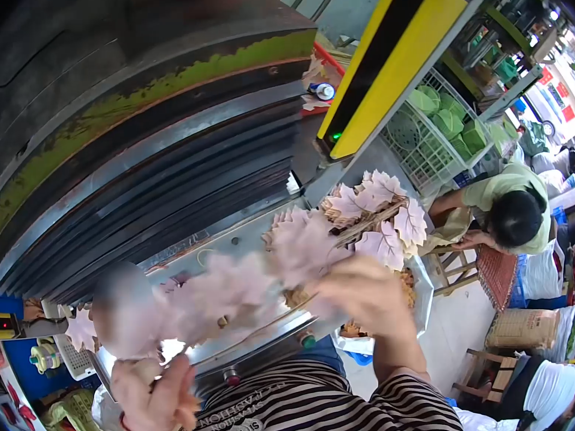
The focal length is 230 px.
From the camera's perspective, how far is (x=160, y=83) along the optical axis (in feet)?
0.371

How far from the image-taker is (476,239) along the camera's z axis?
0.655 metres

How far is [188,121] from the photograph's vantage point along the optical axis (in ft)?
0.523

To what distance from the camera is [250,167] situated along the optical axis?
0.877 ft

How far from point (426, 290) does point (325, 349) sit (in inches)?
21.06

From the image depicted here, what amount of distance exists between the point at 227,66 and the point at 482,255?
99.4 cm

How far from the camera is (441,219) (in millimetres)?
841

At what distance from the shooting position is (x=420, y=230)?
373 millimetres

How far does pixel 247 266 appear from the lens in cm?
23.9

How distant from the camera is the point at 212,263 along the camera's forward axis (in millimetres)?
231

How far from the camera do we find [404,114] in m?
0.593

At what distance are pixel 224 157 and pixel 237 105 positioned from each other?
0.206 feet

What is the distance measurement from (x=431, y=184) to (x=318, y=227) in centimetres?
60.5

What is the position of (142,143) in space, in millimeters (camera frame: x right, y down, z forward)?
(-115, -57, 147)

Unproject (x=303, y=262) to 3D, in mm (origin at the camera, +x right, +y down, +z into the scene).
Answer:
(18, 51, 245)

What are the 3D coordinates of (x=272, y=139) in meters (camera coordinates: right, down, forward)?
(-0.017, -0.084, 0.240)
